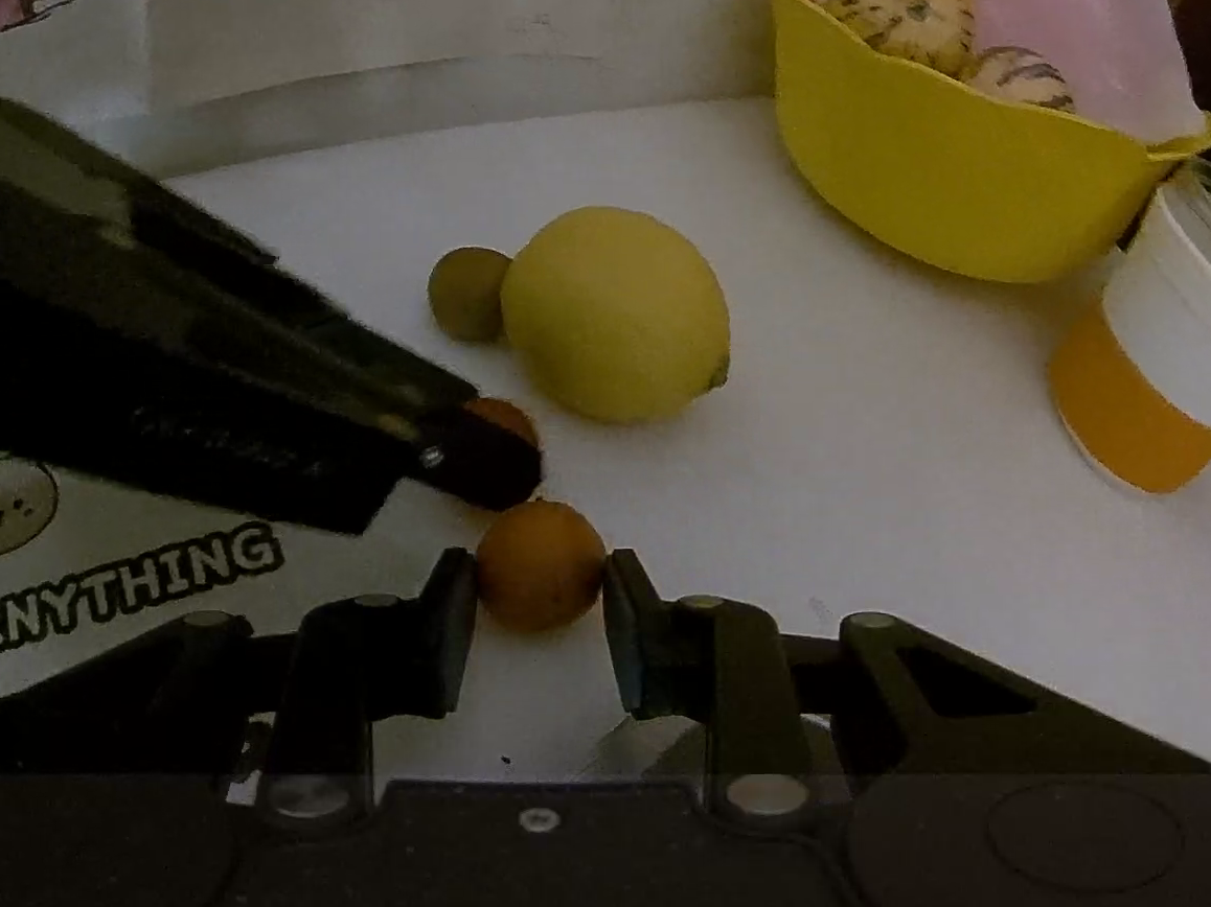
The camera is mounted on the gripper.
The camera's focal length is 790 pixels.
**Suppose a half-photo thumbnail must include the part of the yellow plastic bowl @ (950, 186). Which half, right or left, should it show?**
Right

**Is the yellow plastic bowl @ (950, 186) less or more of a hazard to an arm working on the left side of the view than to one on the right?**
Less

